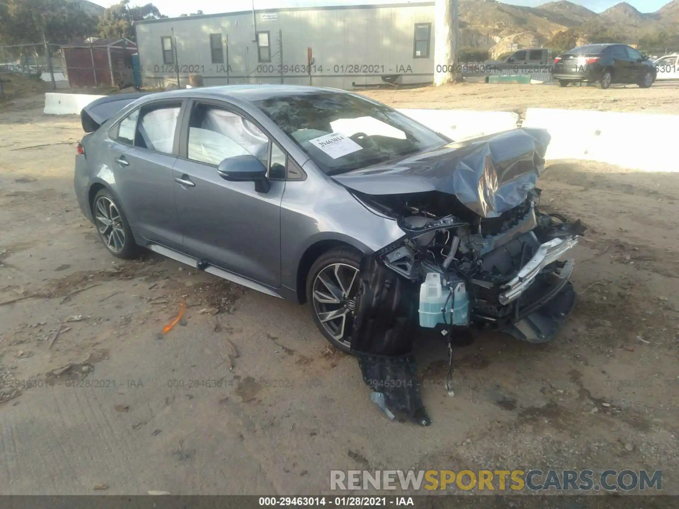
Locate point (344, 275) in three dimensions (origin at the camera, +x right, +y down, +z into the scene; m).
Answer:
(0.03, 0.14, 3.34)

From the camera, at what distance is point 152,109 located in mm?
4609

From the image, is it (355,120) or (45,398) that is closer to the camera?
(45,398)

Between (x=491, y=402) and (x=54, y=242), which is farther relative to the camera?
(x=54, y=242)

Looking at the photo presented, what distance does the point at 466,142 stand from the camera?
13.2 ft

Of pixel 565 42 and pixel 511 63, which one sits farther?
pixel 565 42

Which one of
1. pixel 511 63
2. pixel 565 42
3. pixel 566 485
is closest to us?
pixel 566 485

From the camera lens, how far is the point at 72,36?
2028 inches

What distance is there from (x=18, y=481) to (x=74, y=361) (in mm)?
1111

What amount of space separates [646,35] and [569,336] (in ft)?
244

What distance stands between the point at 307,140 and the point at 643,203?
16.0ft

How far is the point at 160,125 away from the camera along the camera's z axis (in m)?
4.50

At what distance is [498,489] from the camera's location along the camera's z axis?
8.02ft

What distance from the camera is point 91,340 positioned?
385 cm

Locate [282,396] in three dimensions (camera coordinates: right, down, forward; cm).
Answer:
(-36, 88, 317)

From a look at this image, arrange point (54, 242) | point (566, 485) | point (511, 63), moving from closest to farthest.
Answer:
point (566, 485) → point (54, 242) → point (511, 63)

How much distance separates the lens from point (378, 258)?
3051 mm

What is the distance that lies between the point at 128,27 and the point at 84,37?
7.64 m

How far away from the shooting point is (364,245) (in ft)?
10.3

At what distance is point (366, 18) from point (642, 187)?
22417 millimetres

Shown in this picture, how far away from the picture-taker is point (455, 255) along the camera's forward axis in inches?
123

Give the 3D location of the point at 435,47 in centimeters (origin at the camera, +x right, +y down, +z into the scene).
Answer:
(428, -921, 2278)

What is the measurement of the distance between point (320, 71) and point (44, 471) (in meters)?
27.3
